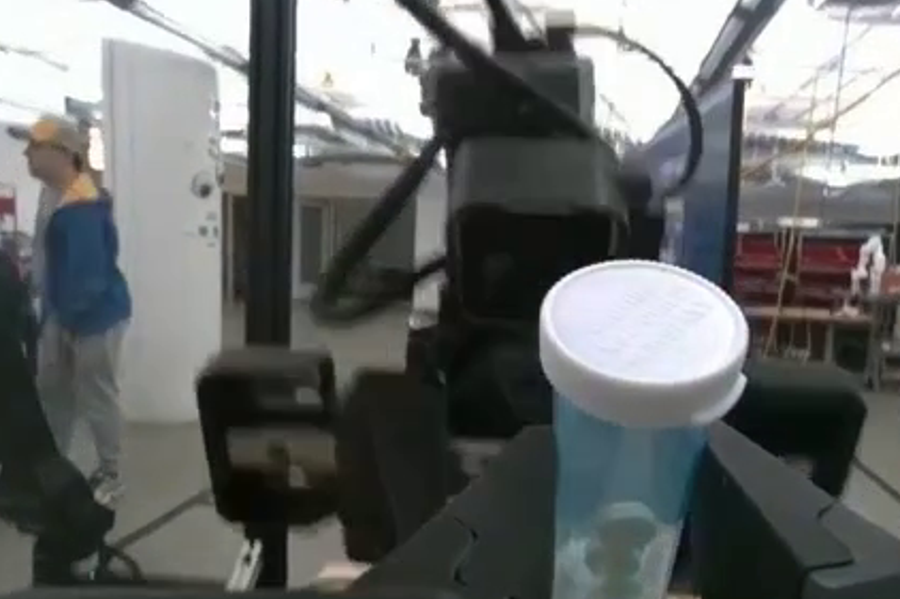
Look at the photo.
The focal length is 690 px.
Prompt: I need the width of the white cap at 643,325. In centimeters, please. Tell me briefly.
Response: 2.6 cm

